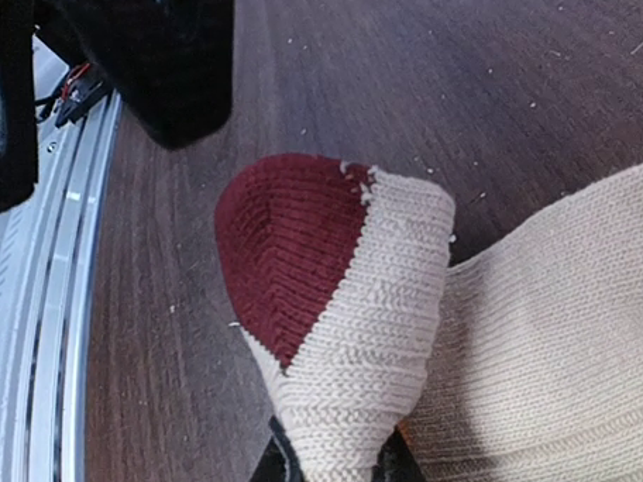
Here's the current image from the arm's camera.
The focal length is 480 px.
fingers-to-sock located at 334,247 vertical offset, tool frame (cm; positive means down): -4.3
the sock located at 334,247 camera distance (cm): 8.4
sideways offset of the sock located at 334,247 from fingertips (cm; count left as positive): +0.1
